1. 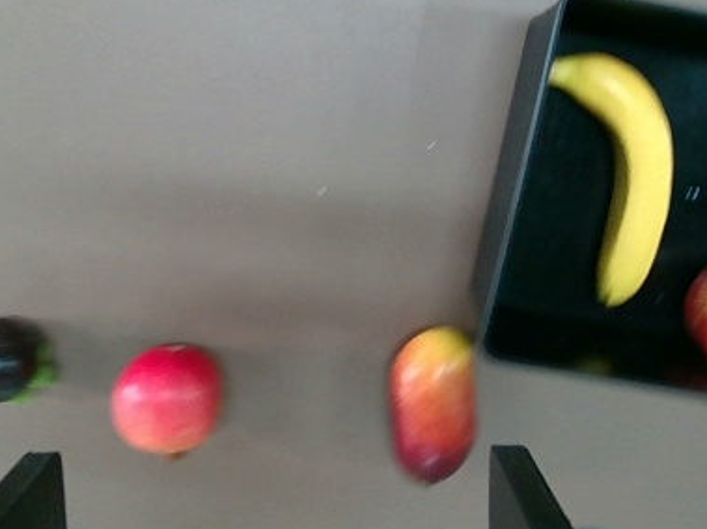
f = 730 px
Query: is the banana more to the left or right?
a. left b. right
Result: b.
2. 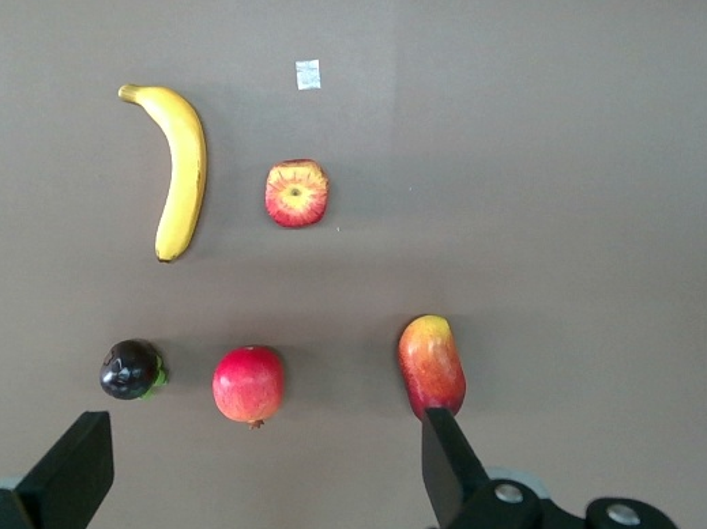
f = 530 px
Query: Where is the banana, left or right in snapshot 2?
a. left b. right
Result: a.
